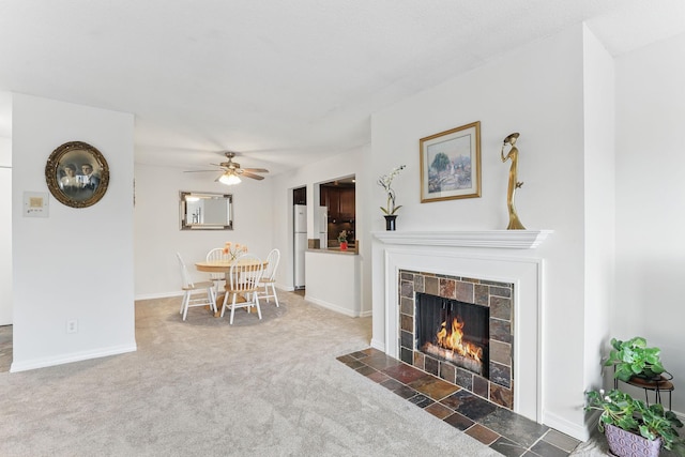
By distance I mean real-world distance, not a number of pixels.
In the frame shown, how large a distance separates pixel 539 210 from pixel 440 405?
1461 mm

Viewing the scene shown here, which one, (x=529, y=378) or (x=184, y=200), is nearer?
(x=529, y=378)

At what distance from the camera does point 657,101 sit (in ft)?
7.14

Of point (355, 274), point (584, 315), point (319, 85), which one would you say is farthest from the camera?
point (355, 274)

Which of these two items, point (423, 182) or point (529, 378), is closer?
point (529, 378)

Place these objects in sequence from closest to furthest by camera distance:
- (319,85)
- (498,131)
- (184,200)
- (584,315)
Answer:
(584,315), (498,131), (319,85), (184,200)

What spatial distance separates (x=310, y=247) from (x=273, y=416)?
13.7 ft

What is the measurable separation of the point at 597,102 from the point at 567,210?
73 cm

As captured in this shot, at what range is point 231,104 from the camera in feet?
10.6

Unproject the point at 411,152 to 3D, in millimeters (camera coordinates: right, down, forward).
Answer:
(616, -678, 3072)

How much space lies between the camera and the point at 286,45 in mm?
2221

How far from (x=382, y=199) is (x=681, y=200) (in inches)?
83.3

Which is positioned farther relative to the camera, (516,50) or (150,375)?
(150,375)

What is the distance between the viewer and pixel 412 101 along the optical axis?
10.1 feet

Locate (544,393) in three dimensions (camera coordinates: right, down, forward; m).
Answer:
(1.26, 1.03, 2.15)

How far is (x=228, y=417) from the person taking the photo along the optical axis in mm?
2215

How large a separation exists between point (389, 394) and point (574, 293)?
141 centimetres

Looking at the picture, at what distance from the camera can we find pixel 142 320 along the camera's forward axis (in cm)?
454

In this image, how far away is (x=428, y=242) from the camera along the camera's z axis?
280 centimetres

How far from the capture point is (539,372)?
2.15m

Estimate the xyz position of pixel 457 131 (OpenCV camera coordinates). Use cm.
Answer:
(89, -75, 266)

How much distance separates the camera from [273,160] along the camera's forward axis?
574cm

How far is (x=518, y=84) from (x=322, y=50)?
133cm
